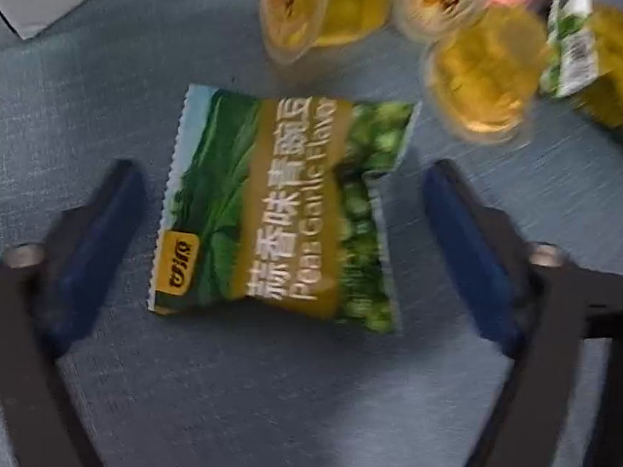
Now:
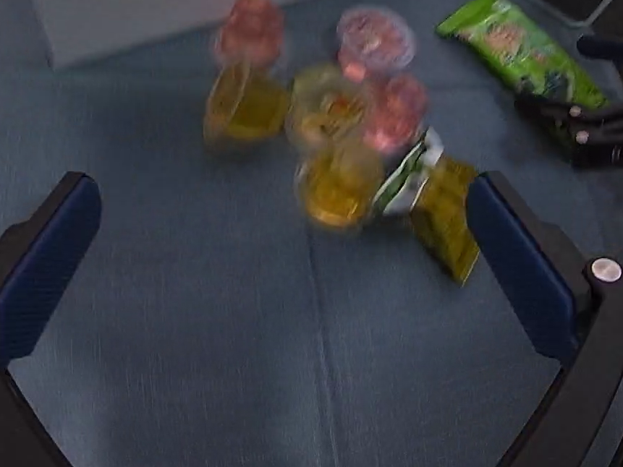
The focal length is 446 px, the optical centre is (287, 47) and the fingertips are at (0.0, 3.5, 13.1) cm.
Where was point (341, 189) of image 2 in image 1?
[495, 79]
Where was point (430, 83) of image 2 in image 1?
out of view
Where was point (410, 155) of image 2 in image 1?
[554, 12]
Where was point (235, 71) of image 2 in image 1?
out of view
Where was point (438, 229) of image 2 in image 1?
out of view
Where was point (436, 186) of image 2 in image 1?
[604, 42]
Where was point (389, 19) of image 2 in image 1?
out of view
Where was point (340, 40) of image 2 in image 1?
out of view
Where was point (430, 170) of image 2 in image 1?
[590, 24]
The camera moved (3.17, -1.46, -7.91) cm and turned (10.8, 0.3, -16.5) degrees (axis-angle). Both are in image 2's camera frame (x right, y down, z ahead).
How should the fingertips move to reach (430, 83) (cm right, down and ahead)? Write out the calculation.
In image 1: out of view, so can't triangulate
Estimated depth ≈ 28.1 cm
Right of the camera ≈ 9.4 cm
Down from the camera ≈ 2.4 cm
From the fingertips = (right, down, depth) - fingertips = (9.4, 2.4, 28.1) - (0.0, 3.5, 13.1) = (9.4, -1.1, 15.0) cm
Between the fingers? no
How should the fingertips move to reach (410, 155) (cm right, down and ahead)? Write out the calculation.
In image 1: (554, 12)
Lens distortion: too large to triangulate
Estimated depth ≈ 22.6 cm
Right of the camera ≈ 6.6 cm
Down from the camera ≈ 5.8 cm
From the fingertips = (right, down, depth) - fingertips = (6.6, 5.8, 22.6) - (0.0, 3.5, 13.1) = (6.6, 2.3, 9.5) cm
Between the fingers? no
